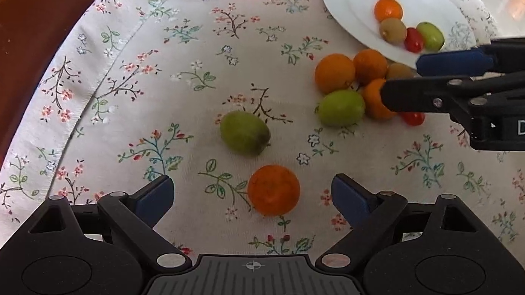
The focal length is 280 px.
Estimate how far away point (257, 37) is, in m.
0.265
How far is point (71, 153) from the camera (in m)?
0.194
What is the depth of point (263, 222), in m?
0.170
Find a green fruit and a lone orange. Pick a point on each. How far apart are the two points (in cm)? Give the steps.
Green fruit: at (245, 132), depth ≈ 18.2 cm
Lone orange: at (273, 190), depth ≈ 16.0 cm
Offset in the image plane ≈ 3.7 cm
Depth offset = 18.2 − 16.0 = 2.2 cm
Distance = √(offset in the image plane² + depth offset²) = √(3.7² + 2.2²) = 4.3 cm
